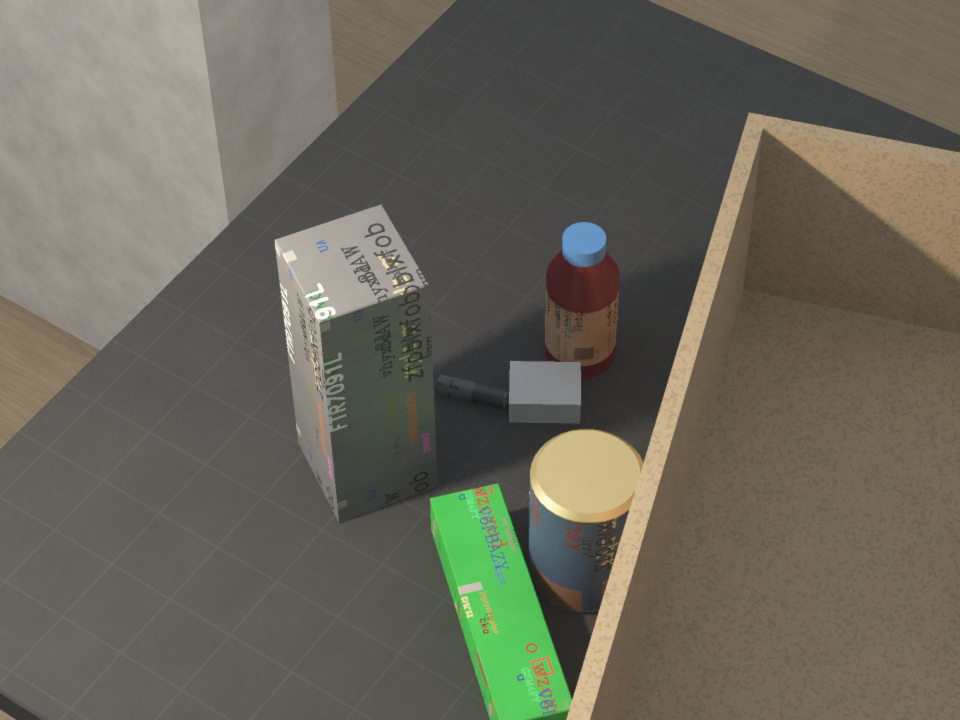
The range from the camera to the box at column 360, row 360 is 1.42m.
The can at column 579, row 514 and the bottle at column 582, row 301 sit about 0.20m from each other.
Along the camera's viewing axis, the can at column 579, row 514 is 1.41m out.
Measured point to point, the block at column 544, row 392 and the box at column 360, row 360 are 0.20m apart.
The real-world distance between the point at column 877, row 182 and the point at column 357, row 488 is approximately 0.41m.
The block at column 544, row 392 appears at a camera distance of 1.58m.
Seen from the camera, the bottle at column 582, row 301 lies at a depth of 1.55m.
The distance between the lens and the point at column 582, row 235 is 1.54m.
